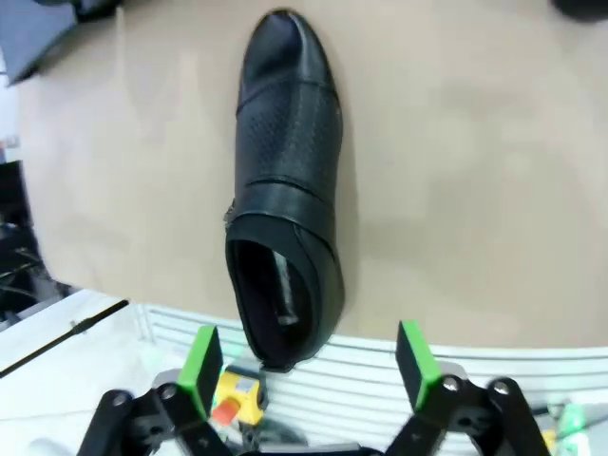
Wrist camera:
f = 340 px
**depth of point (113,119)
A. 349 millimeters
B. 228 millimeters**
A

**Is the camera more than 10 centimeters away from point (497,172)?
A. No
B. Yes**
B

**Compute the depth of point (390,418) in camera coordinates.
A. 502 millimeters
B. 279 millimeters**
A

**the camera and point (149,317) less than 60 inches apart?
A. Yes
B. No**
A

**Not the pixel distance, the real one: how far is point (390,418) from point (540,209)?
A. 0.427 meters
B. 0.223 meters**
A

